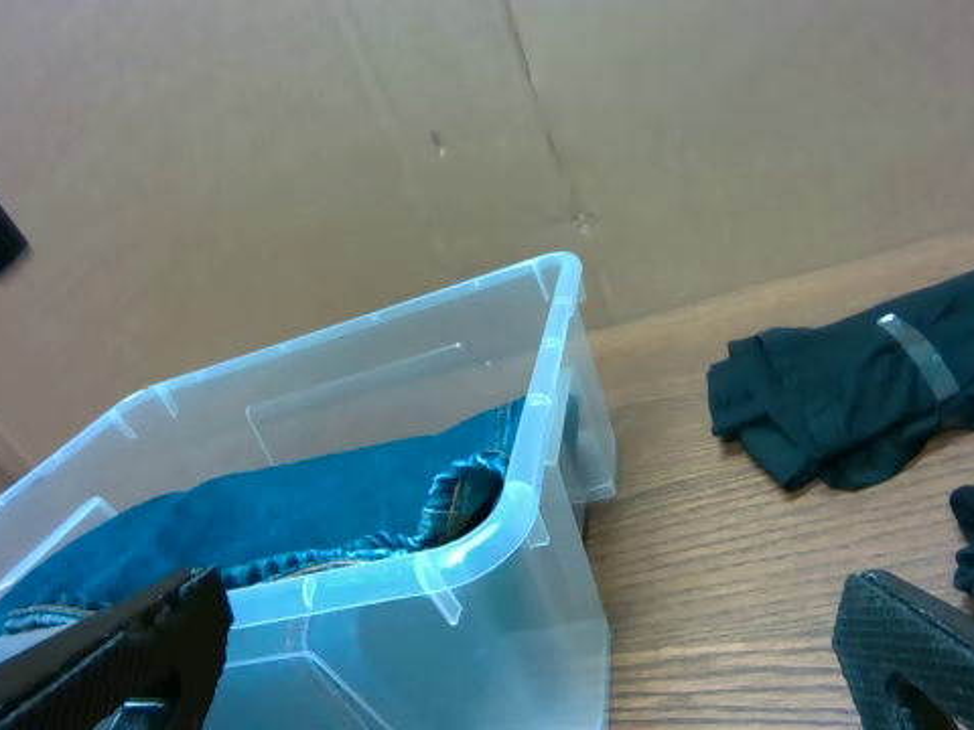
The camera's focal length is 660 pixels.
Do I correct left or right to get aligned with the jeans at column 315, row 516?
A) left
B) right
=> A
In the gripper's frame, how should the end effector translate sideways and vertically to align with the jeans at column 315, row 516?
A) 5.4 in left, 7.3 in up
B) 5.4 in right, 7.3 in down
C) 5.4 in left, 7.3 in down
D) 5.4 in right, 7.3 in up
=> C
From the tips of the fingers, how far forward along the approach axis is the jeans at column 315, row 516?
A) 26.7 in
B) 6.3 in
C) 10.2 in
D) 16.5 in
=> C
